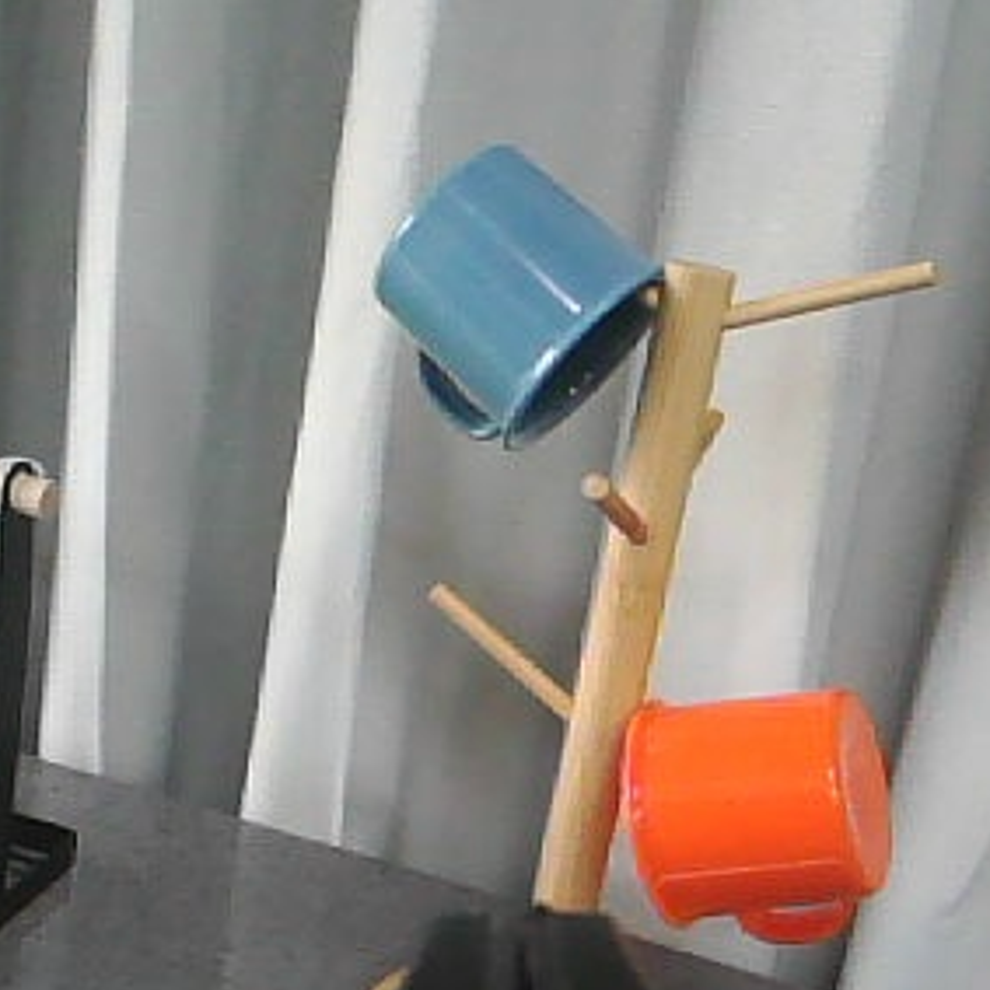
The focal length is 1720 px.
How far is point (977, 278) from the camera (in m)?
0.634
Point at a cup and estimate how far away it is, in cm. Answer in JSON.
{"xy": [505, 278], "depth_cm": 51.8}
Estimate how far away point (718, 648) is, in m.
0.683
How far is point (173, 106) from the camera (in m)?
0.686
